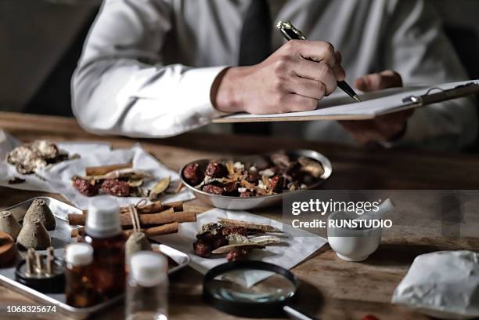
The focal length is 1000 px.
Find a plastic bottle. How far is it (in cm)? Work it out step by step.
Position in the image: (106, 248)
Edge pixels: (102, 199), (110, 298)
Size in the image = √((110 - 102)² + (298 - 199)²) = 99 px
Actual size ≈ 9.3 cm
Distance from the camera = focal length · actual size / size in the image = 1000 · 9.3 / 99 = 93.9 cm
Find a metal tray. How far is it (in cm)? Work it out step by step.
Position in the image: (256, 200)
Edge pixels: (196, 195), (329, 164)
Size in the image = √((329 - 196)² + (195 - 164)²) = 137 px
Actual size ≈ 15.8 cm
Distance from the camera = focal length · actual size / size in the image = 1000 · 15.8 / 137 = 115.3 cm
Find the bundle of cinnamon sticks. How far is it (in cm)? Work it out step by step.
Position in the image: (146, 216)
Edge pixels: (68, 223), (195, 215)
Size in the image = √((195 - 68)² + (223 - 215)²) = 127 px
Actual size ≈ 14.0 cm
Distance from the camera = focal length · actual size / size in the image = 1000 · 14.0 / 127 = 110.2 cm
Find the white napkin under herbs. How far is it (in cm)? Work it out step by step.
Position in the image: (271, 254)
Edge pixels: (155, 237), (322, 245)
Size in the image = √((322 - 155)² + (245 - 237)²) = 167 px
Actual size ≈ 18.3 cm
Distance from the camera = focal length · actual size / size in the image = 1000 · 18.3 / 167 = 109.6 cm
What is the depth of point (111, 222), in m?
0.933
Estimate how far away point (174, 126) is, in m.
1.345
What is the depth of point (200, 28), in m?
1.568
